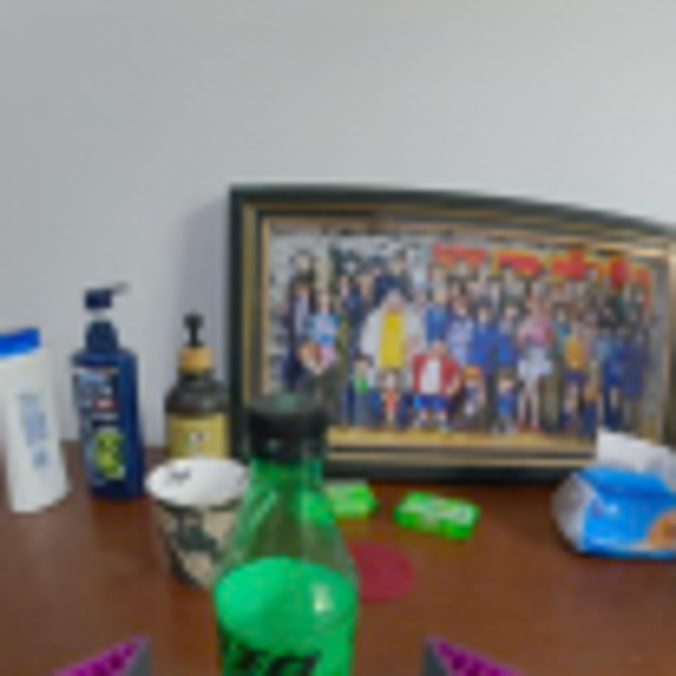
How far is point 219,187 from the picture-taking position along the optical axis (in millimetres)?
721

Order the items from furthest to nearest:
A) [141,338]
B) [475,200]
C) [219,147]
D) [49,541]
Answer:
[141,338]
[219,147]
[475,200]
[49,541]

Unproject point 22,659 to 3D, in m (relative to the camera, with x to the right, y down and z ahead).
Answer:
(-0.244, 0.242, 0.344)

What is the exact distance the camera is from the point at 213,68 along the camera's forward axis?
687 millimetres

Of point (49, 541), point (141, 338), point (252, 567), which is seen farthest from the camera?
point (141, 338)

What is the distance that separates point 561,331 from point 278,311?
35.2cm

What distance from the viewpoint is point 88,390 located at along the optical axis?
22.88 inches

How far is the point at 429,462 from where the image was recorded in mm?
682

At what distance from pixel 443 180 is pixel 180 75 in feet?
1.207

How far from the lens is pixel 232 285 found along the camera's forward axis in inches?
26.26

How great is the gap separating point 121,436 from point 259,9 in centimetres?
57.3

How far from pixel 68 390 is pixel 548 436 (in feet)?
2.194

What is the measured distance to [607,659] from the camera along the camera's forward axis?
0.375 meters

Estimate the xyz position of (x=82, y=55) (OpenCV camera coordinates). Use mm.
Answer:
(-340, -412, 675)

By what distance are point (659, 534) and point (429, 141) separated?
542 millimetres

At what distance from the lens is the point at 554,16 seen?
0.667m

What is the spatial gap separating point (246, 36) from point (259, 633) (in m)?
0.711

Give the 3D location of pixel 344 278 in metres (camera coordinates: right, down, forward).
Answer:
(0.009, -0.072, 0.694)

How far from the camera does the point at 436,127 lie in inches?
27.72

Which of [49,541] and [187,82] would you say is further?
[187,82]

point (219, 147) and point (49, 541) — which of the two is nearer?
point (49, 541)

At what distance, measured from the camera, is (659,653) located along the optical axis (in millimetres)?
374

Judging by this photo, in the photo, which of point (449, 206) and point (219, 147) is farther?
point (219, 147)
